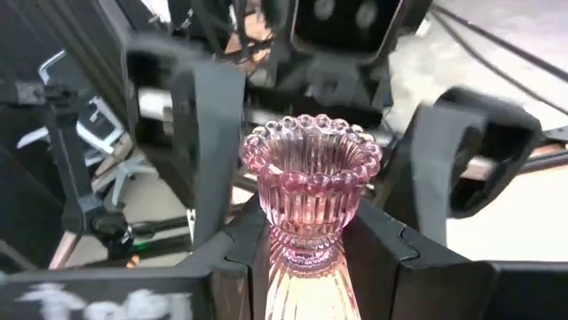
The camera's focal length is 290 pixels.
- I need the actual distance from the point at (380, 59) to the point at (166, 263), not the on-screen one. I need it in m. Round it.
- 0.65 m.
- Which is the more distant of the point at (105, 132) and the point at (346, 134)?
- The point at (105, 132).
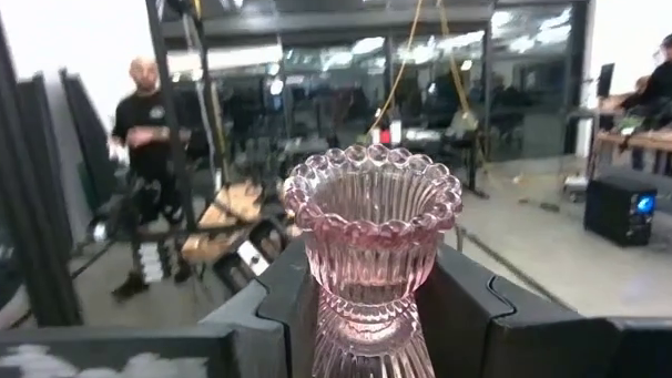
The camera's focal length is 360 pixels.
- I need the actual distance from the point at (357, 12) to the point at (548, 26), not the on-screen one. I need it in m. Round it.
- 2.36 m.
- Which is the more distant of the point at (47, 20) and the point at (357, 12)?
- The point at (357, 12).
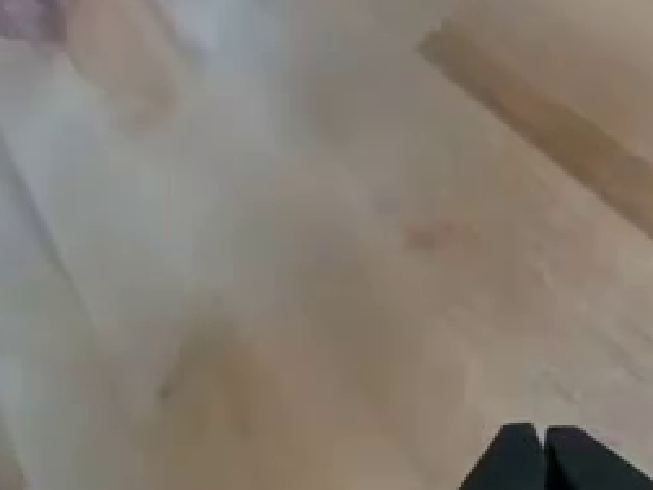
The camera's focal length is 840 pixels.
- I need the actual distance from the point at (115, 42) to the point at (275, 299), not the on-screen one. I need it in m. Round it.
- 0.17 m.
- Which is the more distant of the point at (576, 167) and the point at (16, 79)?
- The point at (16, 79).
